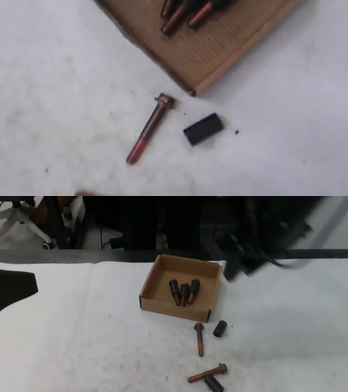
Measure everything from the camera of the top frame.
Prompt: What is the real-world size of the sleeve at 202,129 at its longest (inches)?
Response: Around 1.3 inches

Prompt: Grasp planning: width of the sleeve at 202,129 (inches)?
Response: Around 0.7 inches

